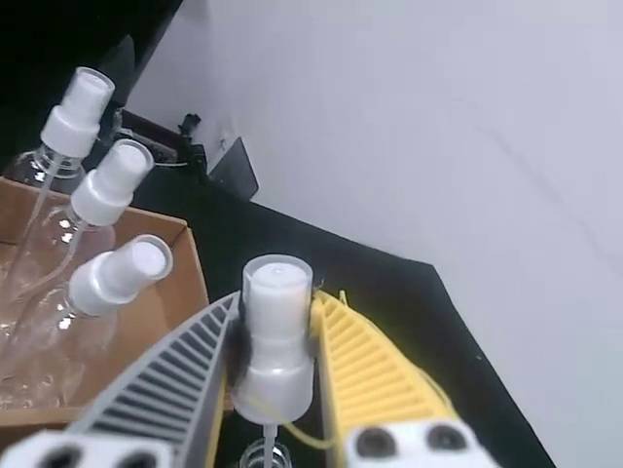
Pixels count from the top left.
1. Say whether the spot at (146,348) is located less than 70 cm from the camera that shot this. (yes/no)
Yes
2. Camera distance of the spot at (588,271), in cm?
63.3 cm or so.
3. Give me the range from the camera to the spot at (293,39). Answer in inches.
Its depth is about 47.1 in.
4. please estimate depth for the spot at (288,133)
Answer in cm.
The depth is 117.8 cm.
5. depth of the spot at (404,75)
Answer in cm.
91.0 cm or so.
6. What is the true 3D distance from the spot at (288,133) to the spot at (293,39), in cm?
Just about 25.6 cm.
